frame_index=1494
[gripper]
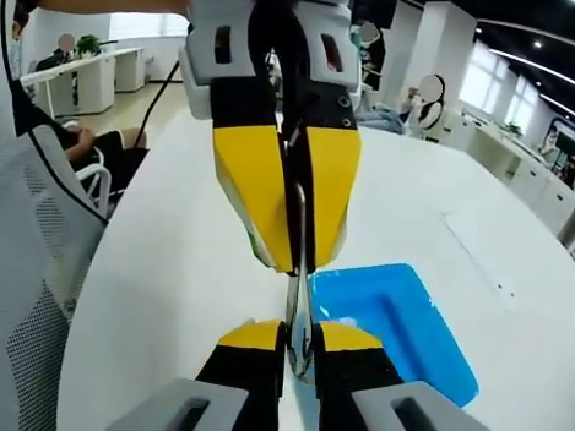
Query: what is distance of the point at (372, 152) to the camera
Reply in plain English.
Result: The point at (372, 152) lies at roughly 660 mm from the camera.
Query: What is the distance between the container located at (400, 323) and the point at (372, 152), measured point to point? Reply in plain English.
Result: The vector from the container located at (400, 323) to the point at (372, 152) has a length of 513 mm.
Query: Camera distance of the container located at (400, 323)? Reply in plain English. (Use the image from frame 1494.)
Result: Seen from the camera, the container located at (400, 323) lies at a depth of 251 mm.
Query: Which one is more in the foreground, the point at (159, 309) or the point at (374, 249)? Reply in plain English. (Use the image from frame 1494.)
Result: Between the point at (159, 309) and the point at (374, 249), the lens is nearest to the point at (159, 309).
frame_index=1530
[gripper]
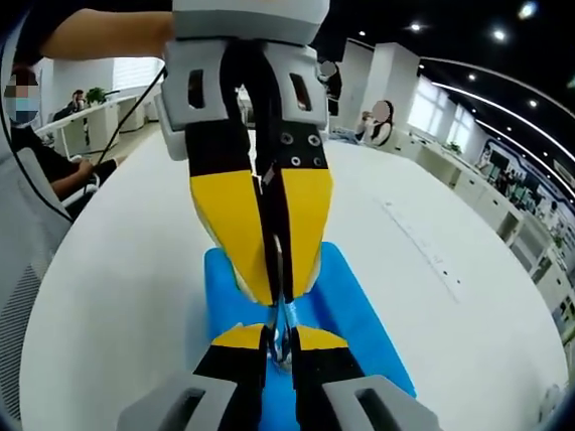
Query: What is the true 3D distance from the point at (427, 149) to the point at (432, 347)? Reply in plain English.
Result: The point at (432, 347) lies at a distance from the point at (427, 149) of about 3221 mm.
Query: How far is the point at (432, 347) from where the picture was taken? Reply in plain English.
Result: The camera is separated from the point at (432, 347) by 166 mm.
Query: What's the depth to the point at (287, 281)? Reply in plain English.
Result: The scene depth at the point at (287, 281) is 73 mm.
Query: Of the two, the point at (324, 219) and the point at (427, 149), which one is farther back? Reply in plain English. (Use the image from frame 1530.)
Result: In terms of distance to the camera, between the point at (324, 219) and the point at (427, 149) the larger belongs to the point at (427, 149).
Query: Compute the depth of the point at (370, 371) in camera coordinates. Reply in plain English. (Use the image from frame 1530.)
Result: From the lens, the point at (370, 371) is about 128 mm away.
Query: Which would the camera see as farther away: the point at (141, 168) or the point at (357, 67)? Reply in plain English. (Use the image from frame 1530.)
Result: Between the point at (357, 67) and the point at (141, 168), the one that lies farther from the camera is the point at (357, 67).
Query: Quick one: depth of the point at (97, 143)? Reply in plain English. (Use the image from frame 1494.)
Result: The point at (97, 143) appears at a camera distance of 815 mm.
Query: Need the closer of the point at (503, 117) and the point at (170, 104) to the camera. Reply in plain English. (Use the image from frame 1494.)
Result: From the camera's viewpoint, the closer of the point at (503, 117) and the point at (170, 104) is the point at (170, 104).
